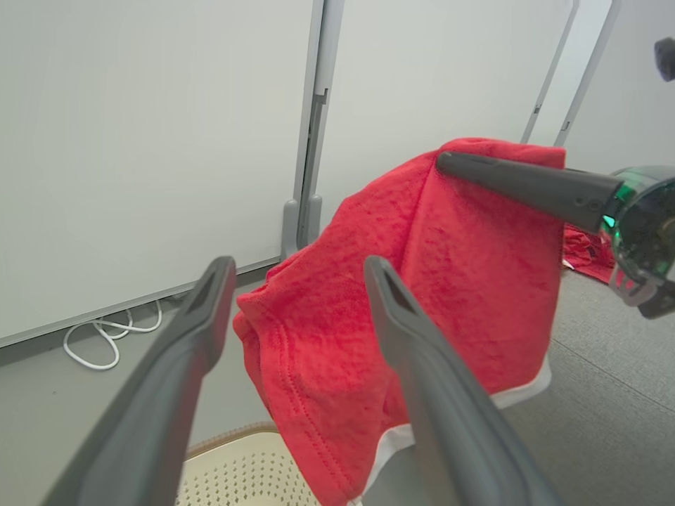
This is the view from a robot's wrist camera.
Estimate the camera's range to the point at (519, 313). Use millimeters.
174 mm.
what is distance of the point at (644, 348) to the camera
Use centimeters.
37 cm.
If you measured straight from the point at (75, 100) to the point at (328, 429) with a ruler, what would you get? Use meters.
0.59 m.
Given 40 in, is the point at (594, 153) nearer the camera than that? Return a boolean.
False
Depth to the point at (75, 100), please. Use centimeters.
47 cm.
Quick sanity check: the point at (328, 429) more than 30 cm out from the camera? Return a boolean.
False
